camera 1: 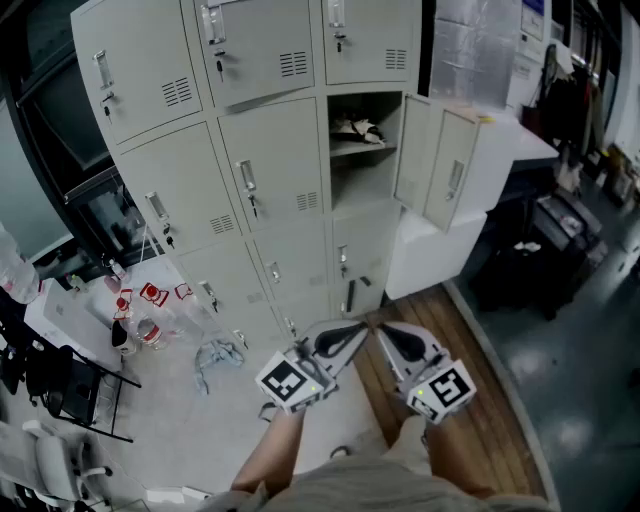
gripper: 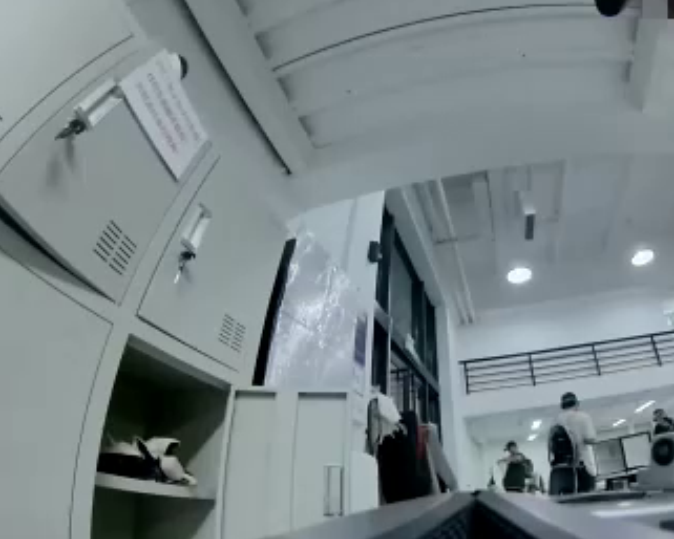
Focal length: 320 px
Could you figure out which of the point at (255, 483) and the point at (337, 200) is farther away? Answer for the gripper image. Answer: The point at (337, 200) lies farther out.
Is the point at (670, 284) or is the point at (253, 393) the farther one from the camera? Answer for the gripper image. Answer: Farther: the point at (670, 284)
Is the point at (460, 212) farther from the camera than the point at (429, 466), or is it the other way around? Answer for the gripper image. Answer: That would be the point at (460, 212).
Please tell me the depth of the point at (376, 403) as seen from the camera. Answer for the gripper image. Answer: Maybe 7.2 feet.
